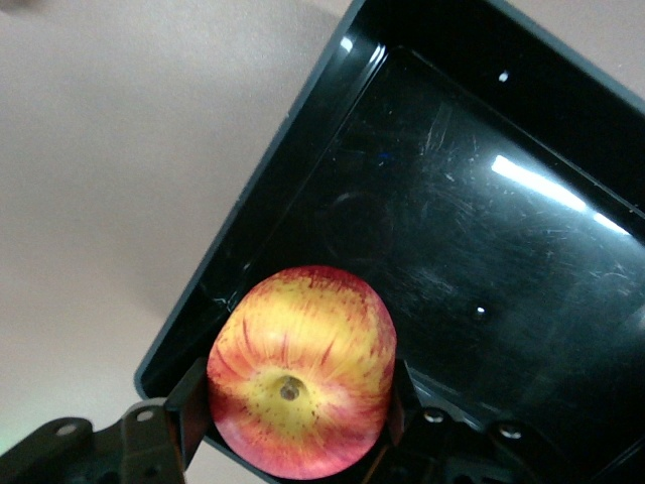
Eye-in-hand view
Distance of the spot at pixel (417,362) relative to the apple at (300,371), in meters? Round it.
About 0.18 meters

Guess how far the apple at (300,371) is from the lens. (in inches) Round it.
About 5 inches

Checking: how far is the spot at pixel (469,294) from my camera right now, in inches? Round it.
About 10 inches

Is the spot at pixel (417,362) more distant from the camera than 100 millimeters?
Yes

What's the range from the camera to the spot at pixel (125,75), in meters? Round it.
About 0.27 meters

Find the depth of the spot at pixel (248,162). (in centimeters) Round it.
About 27 centimeters

